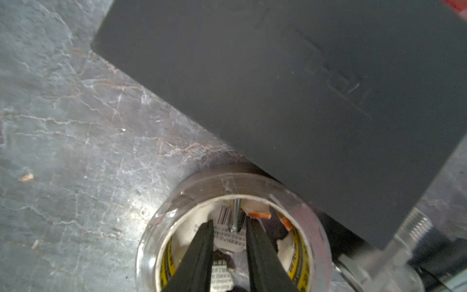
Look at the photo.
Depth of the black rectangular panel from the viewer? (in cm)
7.7 cm
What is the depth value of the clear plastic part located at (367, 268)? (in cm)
8.2 cm
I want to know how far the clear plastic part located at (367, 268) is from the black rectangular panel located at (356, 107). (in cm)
7.5 cm
